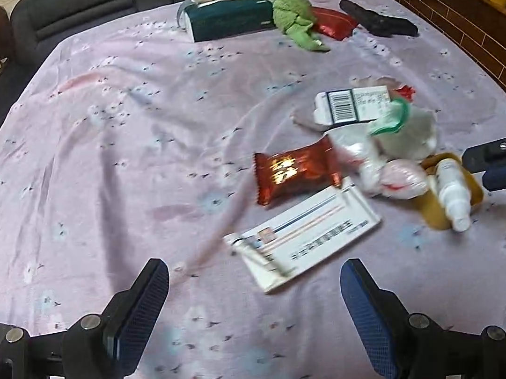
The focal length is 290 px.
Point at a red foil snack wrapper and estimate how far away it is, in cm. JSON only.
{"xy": [310, 168], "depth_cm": 23.1}
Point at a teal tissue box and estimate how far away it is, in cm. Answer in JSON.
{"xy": [232, 16], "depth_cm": 41.2}
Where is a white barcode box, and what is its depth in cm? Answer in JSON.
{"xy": [359, 104], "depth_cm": 26.6}
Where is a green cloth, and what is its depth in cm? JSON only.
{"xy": [294, 18], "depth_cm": 40.4}
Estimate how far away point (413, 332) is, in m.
0.064
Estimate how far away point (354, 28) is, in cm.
43.7
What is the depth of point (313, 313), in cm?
19.2
